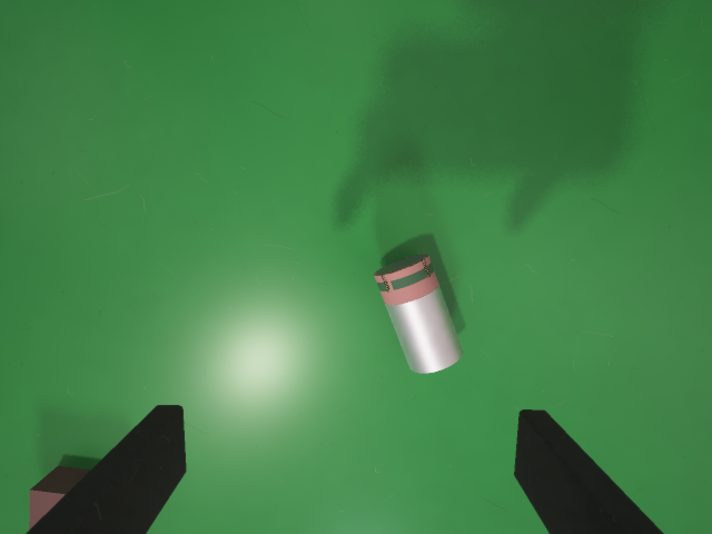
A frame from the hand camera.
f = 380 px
real distance the spot at <551, 164> to the spot at <668, 97>:
2.9 inches
distance from camera to the battery at <419, 314>:
8.1 inches
the spot at <475, 160> range from camera:
8.9 inches
viewer distance to the spot at <551, 164>:
8.9 inches
viewer distance to the spot at <663, 200>:
9.0 inches
the spot at <439, 239> distance from viewpoint:
9.2 inches
measured depth of the spot at <148, 23>:
8.5 inches
